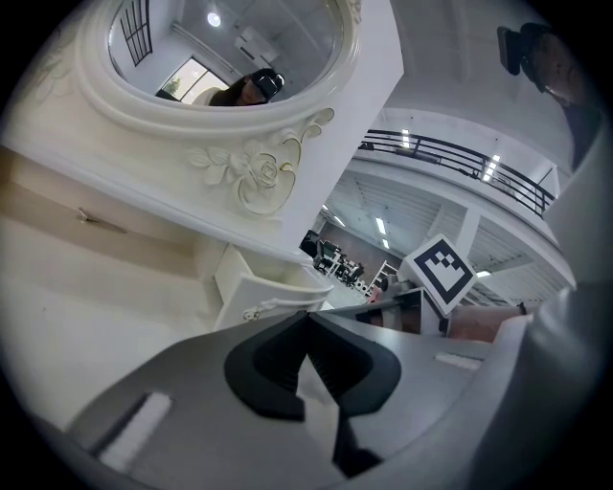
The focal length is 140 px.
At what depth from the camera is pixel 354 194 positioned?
12.801ft

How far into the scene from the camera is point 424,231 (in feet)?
10.527

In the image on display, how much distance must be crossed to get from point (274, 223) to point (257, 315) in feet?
0.794

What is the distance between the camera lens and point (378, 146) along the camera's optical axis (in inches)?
108.45

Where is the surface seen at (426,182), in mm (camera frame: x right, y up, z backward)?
(1973, 1002, -1856)

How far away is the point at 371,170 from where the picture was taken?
2422mm

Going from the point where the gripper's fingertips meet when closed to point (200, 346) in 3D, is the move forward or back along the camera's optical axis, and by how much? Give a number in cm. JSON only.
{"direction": "back", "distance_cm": 5.9}

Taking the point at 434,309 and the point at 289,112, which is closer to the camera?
the point at 434,309

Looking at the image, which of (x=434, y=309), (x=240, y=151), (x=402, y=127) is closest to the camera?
(x=434, y=309)

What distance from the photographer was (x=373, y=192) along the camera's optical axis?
11.177 feet

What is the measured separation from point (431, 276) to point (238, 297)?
16.9 cm

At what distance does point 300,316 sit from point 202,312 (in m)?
0.131

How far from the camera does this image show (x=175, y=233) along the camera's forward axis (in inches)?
7.57

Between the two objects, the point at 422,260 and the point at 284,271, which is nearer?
the point at 422,260

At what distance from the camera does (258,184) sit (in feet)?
0.809

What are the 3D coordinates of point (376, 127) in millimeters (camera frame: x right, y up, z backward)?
(1880, 3083, -3005)

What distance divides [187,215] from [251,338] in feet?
0.391

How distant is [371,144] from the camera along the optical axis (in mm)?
2841

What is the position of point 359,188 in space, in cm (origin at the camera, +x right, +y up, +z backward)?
(143.2, 148.6, -360.0)

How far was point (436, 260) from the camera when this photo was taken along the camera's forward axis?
108 mm

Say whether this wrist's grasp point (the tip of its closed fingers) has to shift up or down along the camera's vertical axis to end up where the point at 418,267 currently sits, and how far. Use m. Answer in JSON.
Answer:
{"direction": "up", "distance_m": 0.032}

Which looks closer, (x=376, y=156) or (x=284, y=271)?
(x=284, y=271)

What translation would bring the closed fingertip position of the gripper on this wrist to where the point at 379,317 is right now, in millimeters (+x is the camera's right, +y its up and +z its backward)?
(63, -18, -12)

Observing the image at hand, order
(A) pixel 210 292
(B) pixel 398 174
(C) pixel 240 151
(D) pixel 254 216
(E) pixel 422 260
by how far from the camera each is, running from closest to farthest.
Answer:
1. (E) pixel 422 260
2. (A) pixel 210 292
3. (C) pixel 240 151
4. (D) pixel 254 216
5. (B) pixel 398 174

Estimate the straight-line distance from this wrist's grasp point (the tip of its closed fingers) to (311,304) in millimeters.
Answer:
65

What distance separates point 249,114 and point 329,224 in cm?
499.2

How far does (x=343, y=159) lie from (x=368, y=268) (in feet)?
15.698
